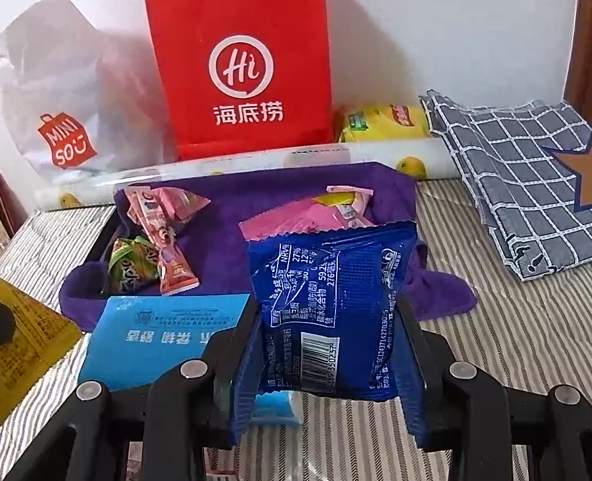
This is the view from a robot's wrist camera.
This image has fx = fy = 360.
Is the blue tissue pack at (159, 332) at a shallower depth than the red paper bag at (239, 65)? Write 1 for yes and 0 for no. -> 1
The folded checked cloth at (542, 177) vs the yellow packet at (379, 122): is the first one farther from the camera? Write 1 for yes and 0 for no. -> 0
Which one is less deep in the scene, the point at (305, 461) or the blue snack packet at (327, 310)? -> The blue snack packet at (327, 310).
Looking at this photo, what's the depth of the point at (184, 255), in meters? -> 0.377 m.
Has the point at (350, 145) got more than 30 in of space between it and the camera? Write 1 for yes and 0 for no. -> 0
